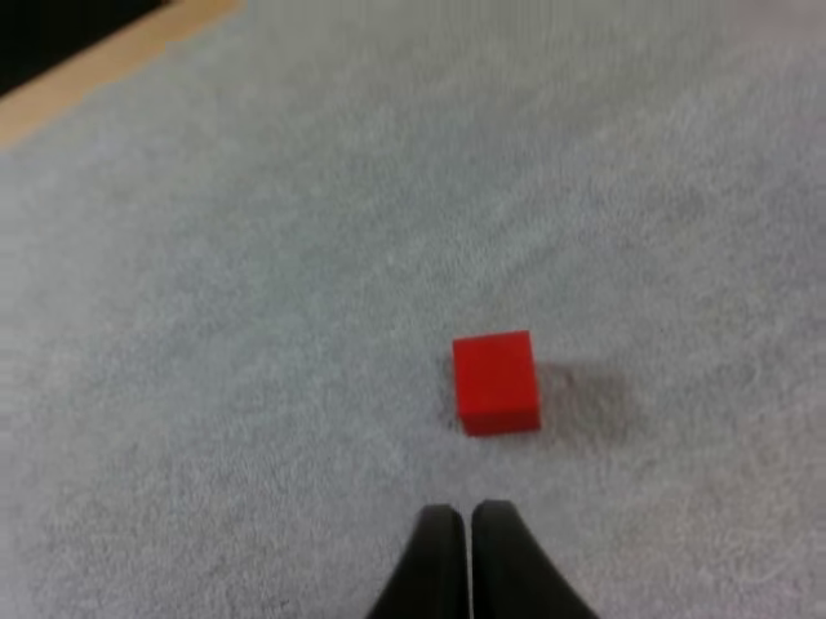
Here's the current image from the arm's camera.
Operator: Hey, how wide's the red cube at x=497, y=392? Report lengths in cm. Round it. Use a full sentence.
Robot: A grasp on the red cube at x=497, y=392 requires a jaw opening of about 4 centimeters.
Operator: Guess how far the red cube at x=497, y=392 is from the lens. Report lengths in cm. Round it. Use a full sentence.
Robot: Seen from the camera, the red cube at x=497, y=392 lies at a depth of 37 centimeters.
